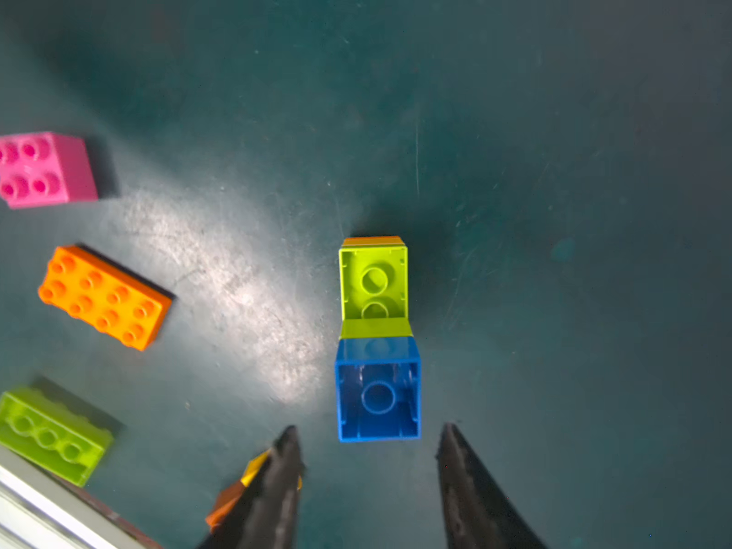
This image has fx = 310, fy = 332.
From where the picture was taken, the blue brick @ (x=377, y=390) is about 12.7 cm away.
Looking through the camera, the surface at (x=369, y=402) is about 12.4 cm away.
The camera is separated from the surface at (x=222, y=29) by 16.5 cm.
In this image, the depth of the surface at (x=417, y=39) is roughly 16.7 cm.
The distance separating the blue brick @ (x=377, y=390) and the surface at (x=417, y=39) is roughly 17.1 cm.
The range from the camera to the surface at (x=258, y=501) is 6.9 cm.
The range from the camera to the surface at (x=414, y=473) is 22.1 cm.
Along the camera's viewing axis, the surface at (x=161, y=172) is 18.0 cm out.
